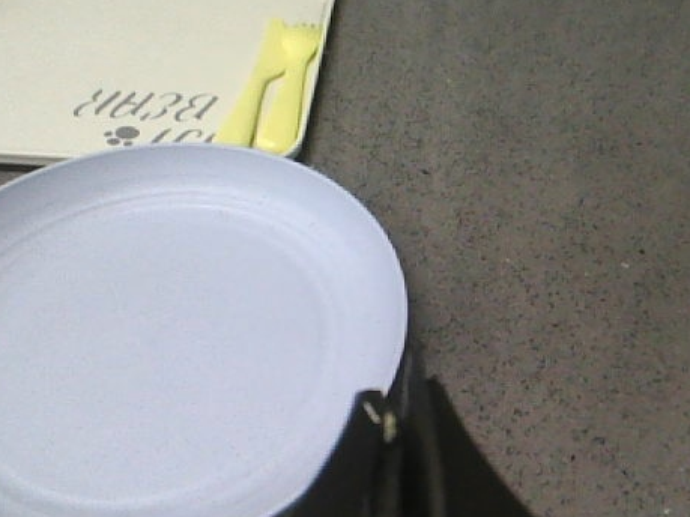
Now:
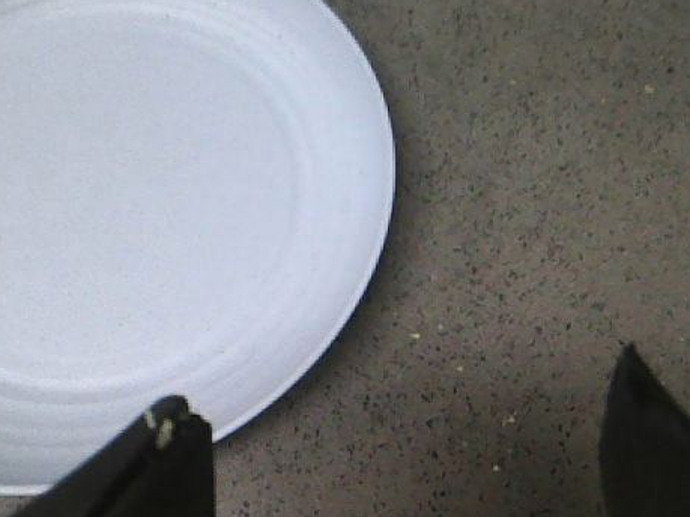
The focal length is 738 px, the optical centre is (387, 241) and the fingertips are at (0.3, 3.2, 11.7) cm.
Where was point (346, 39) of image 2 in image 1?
[371, 225]
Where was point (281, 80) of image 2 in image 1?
[313, 256]
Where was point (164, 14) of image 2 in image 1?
[218, 210]
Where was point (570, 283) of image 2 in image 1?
[571, 419]
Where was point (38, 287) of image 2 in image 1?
[90, 421]
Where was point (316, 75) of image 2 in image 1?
[342, 250]
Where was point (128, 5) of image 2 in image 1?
[189, 204]
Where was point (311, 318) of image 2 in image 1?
[331, 443]
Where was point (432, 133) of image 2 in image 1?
[439, 298]
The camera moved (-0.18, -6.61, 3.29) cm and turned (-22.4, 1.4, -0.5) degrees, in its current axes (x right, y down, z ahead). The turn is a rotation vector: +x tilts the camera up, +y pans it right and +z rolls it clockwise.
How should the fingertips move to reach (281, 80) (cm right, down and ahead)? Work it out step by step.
Same point in image 1: (313, 256)
Lens distortion: small
Corrected for the turn = (313, 256) rotated by (22.4, -1.4, 0.5) degrees = (290, -47)
Disparity in y = -47 - 80 = -127 px
Pixels from centre = -47 - 241 = -288 px
Depth = (focal length * move down - pixels from centre * move ahead) / disparity = (738 * (-6.61) - (-288) * 3.29) / (-127) = (-4878.18 - (-947.52)) / (-127) = -3930.66 / (-127) = 31.0 cm
Right of the camera = (x - centre x) * depth / focal length = (281 - 387) * 31.0 / 738 = -4.5 cm
Down from the camera = (y - centre y) * depth / focal length = (80 - 241) * 31.0 / 738 = -6.8 cm
Offset = (right, down, depth) - fingertips = (-4.5, -6.8, 31.0) - (0.3, 3.2, 11.7) = (-4.8, -10.0, 19.3) cm
Between the fingers? no
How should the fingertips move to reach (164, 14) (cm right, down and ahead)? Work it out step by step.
Same point in image 1: (218, 210)
Lens distortion: small
Corrected for the turn = (218, 210) rotated by (22.4, -1.4, 0.5) degrees = (182, -103)
Disparity in y = -103 - 14 = -117 px
Pixels from centre = -103 - 241 = -344 px
Depth = (focal length * move down - pixels from centre * move ahead) / disparity = (738 * (-6.61) - (-344) * 3.29) / (-117) = (-4878.18 - (-1131.76)) / (-117) = -3746.42 / (-117) = 32.0 cm
Right of the camera = (x - centre x) * depth / focal length = (164 - 387) * 32.0 / 738 = -9.7 cm
Down from the camera = (y - centre y) * depth / focal length = (14 - 241) * 32.0 / 738 = -9.8 cm
Offset = (right, down, depth) - fingertips = (-9.7, -9.8, 32.0) - (0.3, 3.2, 11.7) = (-10.0, -13.0, 20.3) cm
Between the fingers? no
